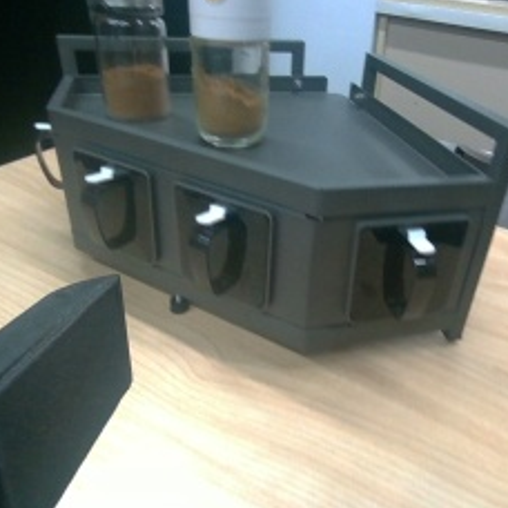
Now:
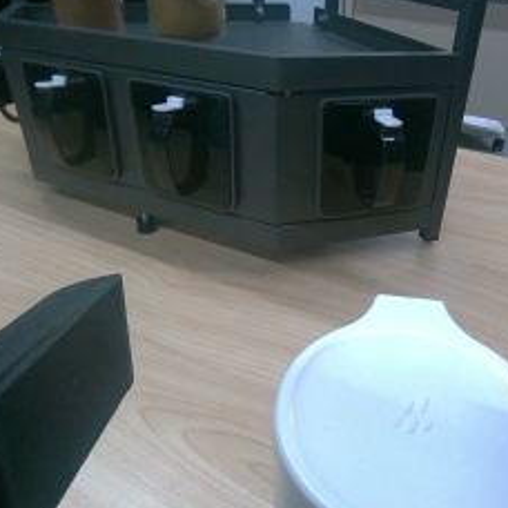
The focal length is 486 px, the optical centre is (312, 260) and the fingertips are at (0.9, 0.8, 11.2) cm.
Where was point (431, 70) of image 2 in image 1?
[465, 194]
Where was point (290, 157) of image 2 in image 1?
[324, 272]
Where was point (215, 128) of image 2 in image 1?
[253, 234]
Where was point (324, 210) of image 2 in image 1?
[353, 318]
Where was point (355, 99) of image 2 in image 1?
[390, 222]
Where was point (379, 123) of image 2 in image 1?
[412, 246]
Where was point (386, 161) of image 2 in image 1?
[417, 278]
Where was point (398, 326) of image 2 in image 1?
out of view
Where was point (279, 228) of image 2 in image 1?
[308, 331]
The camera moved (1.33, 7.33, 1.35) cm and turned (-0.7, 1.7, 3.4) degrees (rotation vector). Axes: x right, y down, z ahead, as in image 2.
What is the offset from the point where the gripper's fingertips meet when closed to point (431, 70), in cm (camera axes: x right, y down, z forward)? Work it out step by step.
Match in image 1: (465, 194)
Lens distortion: small
With the camera's turn undone = (465, 194) rotated by (0.7, -1.7, -3.4) degrees = (445, 180)
Shift in y = 180 − 70 = 110 px
Pixels from centre = 180 − 260 = -80 px
Depth = (focal length × move down − pixels from centre × move ahead) / shift = (486 × 7.33 − (-80) × 1.35) / 110 = (3562.38 − (-108)) / 110 = 3670.38 / 110 = 33.4 cm
Right of the camera = (x − centre x) × depth / focal length = (431 − 312) × 33.4 / 486 = 8.2 cm
Down from the camera = (y − centre y) × depth / focal length = (70 − 260) × 33.4 / 486 = -13.1 cm
Offset = (right, down, depth) − fingertips = (8.2, -13.1, 33.4) − (0.9, 0.8, 11.2) = (7.3, -13.9, 22.2) cm
Between the fingers? no
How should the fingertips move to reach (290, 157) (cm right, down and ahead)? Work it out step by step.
Match in image 1: (324, 272)
Lens distortion: small
With the camera's turn undone = (324, 272) rotated by (0.7, -1.7, -3.4) degrees = (310, 266)
Shift in y = 266 − 157 = 109 px
Pixels from centre = 266 − 260 = 6 px
Depth = (focal length × move down − pixels from centre × move ahead) / shift = (486 × 7.33 − 6 × 1.35) / 109 = (3562.38 − 8.1) / 109 = 3554.28 / 109 = 32.6 cm
Right of the camera = (x − centre x) × depth / focal length = (290 − 312) × 32.6 / 486 = -1.5 cm
Down from the camera = (y − centre y) × depth / focal length = (157 − 260) × 32.6 / 486 = -6.9 cm
Offset = (right, down, depth) − fingertips = (-1.5, -6.9, 32.6) − (0.9, 0.8, 11.2) = (-2.4, -7.7, 21.4) cm
Between the fingers? no
